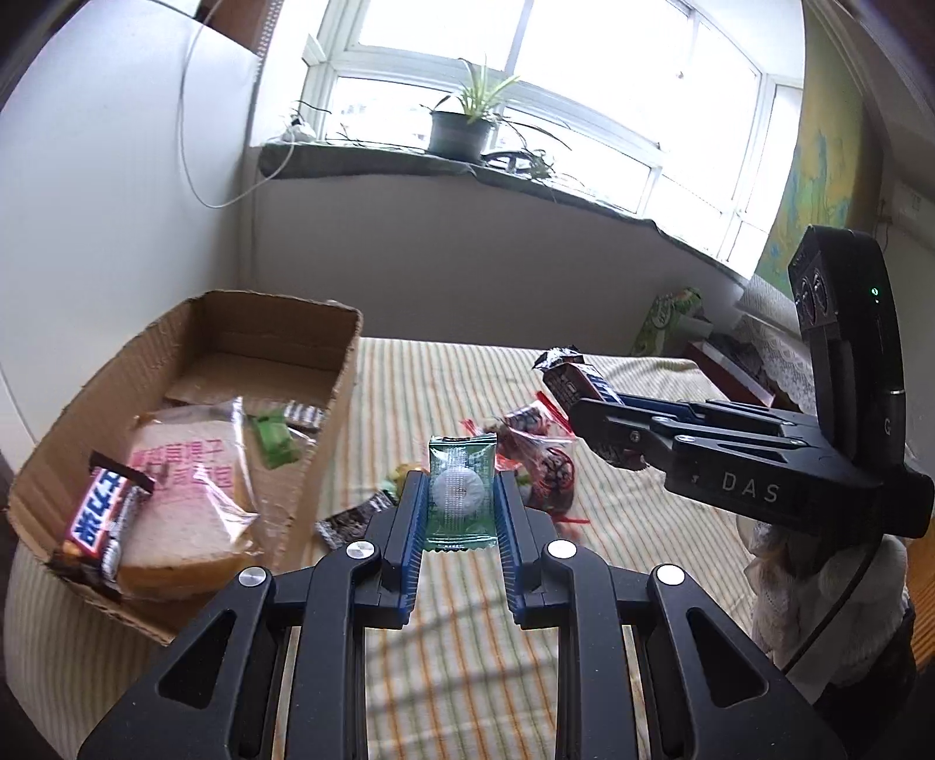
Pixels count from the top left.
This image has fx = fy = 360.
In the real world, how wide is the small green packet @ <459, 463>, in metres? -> My estimate is 0.020 m.
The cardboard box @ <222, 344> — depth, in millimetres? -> Close to 284 mm.
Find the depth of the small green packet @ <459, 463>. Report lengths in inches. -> It's about 4.6 in away.
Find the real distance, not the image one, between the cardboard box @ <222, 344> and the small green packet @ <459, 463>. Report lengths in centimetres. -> The distance is about 28.6 cm.
